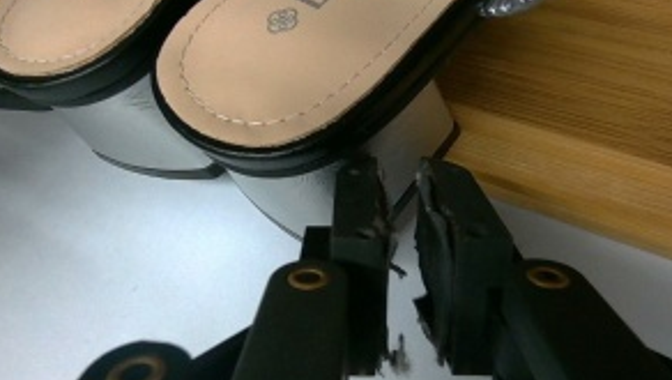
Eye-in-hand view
Camera distance of pixel (74, 81)?
11.2 cm
What's the depth to pixel (528, 323)?
6.4 cm
Going by depth from the camera, is pixel (21, 86) the nearer one relative to pixel (330, 111)? (Y/N)
N
